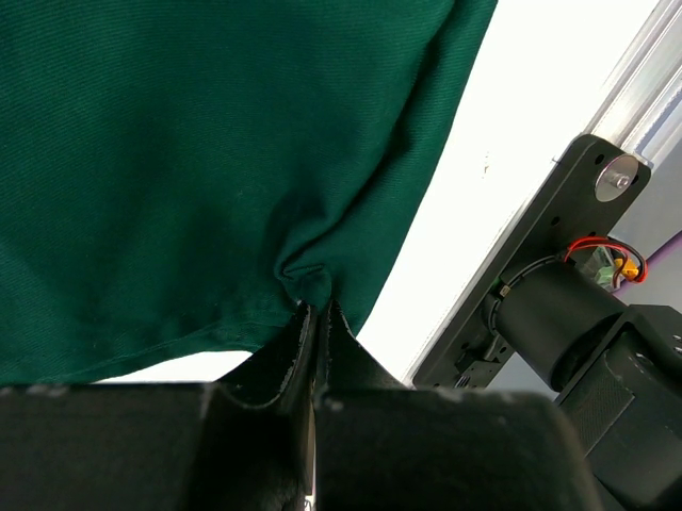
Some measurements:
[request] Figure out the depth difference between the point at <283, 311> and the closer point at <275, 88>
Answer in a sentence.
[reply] Seen from the camera, the point at <283, 311> lies further off than the point at <275, 88> by about 5.3 cm.
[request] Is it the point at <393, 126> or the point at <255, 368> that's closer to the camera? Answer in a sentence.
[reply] Of the point at <255, 368> and the point at <393, 126>, the one nearer the lens is the point at <255, 368>.
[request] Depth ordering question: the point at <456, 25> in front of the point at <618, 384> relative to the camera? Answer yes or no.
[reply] yes
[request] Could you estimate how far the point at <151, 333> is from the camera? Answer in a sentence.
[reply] From the viewpoint of this photo, the point at <151, 333> is 17.9 cm away.
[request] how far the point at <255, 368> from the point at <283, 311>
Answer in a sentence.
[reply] The actual distance between the point at <255, 368> and the point at <283, 311> is close to 10.6 cm.
